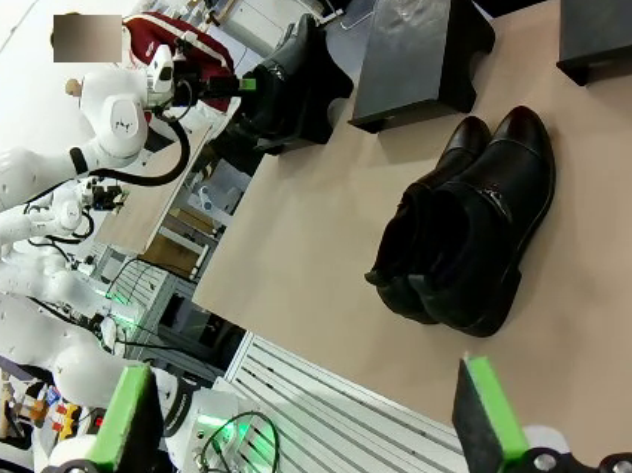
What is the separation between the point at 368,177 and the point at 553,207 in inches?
15.10

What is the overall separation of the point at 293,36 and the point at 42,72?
4062 millimetres

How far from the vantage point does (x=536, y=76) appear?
0.634 meters

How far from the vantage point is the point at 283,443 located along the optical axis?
919 millimetres

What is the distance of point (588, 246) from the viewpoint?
46.0 cm

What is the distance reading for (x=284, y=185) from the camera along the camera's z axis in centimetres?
112.8

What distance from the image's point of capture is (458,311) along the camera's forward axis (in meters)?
0.481

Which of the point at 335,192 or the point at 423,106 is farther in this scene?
the point at 335,192

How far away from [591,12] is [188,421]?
96.3 cm

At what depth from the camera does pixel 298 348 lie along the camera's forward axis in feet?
2.544

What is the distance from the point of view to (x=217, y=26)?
4094mm

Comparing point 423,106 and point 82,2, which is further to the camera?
point 82,2

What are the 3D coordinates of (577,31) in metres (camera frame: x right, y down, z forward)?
(0.280, -0.215, 0.498)

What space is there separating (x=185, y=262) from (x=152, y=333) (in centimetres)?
155.6

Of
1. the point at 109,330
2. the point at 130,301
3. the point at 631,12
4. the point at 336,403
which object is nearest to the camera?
the point at 631,12

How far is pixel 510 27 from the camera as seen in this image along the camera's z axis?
73.1 centimetres

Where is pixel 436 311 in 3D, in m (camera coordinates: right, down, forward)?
(0.112, 0.070, 0.489)

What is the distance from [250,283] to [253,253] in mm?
83

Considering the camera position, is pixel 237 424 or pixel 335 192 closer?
pixel 335 192

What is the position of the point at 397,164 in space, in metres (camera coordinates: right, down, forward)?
(0.125, -0.110, 0.812)

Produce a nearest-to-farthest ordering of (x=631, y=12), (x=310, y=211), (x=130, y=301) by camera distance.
(x=631, y=12) < (x=310, y=211) < (x=130, y=301)

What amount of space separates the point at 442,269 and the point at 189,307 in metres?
1.942

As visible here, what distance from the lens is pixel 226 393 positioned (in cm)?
111.5
